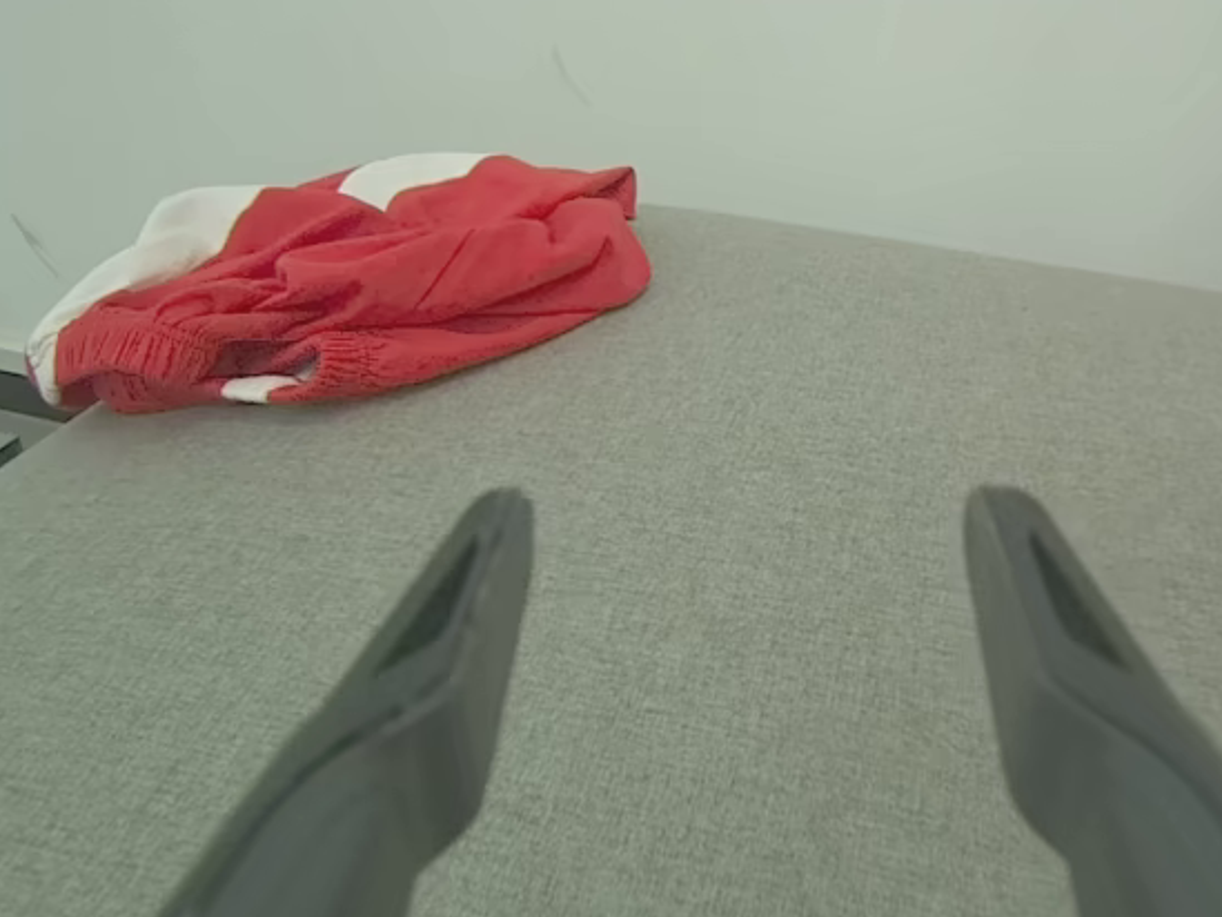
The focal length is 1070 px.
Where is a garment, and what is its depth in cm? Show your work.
Pixel: (343, 286)
Edges: (36, 330), (632, 236)
Apparent span = sqrt((632 - 36)^2 + (330 - 236)^2) = 603 px
Actual span: about 20.2 cm
Distance from the camera = focal length * actual span / apparent span = 1070 * 20.2 / 603 = 35.8 cm
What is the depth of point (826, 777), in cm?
23.3
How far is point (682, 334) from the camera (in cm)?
39.3
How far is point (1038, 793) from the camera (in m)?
0.082
